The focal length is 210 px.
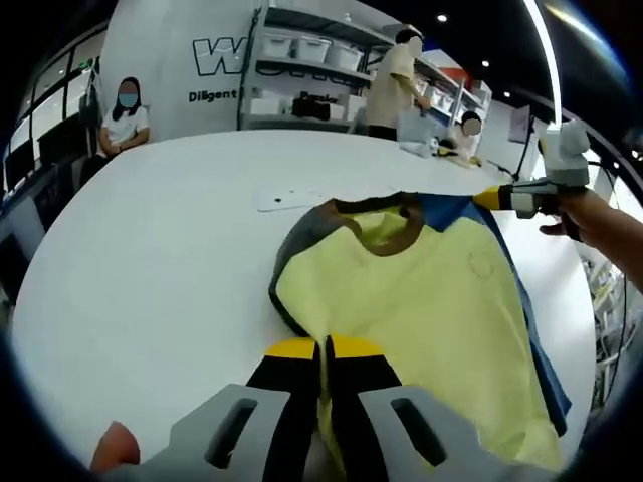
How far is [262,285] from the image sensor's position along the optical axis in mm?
170

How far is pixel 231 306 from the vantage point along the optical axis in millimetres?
147

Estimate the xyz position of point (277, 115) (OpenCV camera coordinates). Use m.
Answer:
(-0.419, -1.081, 1.586)

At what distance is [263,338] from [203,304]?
2.23 inches

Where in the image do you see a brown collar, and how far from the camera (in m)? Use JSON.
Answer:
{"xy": [387, 236], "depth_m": 0.196}

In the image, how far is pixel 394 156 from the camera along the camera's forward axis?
2.201 ft

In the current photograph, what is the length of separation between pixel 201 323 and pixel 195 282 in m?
0.042

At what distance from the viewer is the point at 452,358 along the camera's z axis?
9.1 cm

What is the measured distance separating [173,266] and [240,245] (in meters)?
0.073

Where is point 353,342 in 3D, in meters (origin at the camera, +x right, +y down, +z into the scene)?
(0.013, 0.050, 0.095)

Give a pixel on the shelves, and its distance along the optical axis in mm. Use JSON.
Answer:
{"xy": [311, 60], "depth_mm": 1367}

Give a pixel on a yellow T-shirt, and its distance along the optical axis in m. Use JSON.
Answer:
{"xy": [432, 301], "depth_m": 0.123}

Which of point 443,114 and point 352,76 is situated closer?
point 352,76

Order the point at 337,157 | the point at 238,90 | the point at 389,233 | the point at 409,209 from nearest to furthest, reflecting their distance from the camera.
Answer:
the point at 389,233, the point at 409,209, the point at 337,157, the point at 238,90

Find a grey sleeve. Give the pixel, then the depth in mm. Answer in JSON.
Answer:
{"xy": [301, 236], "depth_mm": 150}

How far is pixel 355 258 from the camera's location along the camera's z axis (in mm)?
152

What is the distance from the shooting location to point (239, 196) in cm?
28.2

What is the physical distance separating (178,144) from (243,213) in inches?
20.89

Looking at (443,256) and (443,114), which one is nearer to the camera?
(443,256)

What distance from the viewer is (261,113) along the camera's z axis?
4.988 ft

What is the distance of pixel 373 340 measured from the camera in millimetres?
106

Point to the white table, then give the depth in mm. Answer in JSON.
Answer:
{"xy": [151, 261], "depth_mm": 159}

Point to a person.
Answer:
(122,115)
